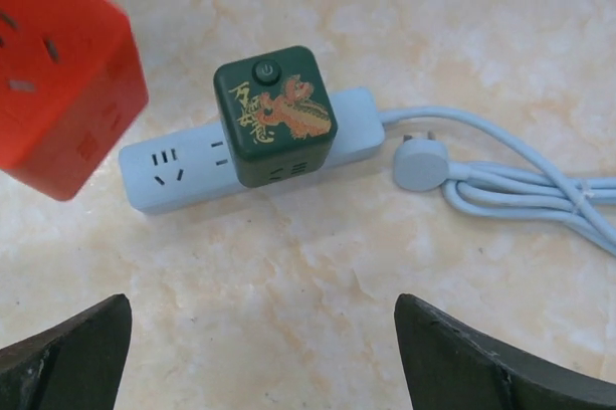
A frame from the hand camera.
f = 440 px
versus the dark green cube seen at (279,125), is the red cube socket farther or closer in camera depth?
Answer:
closer
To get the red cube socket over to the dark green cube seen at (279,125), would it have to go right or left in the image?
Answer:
right
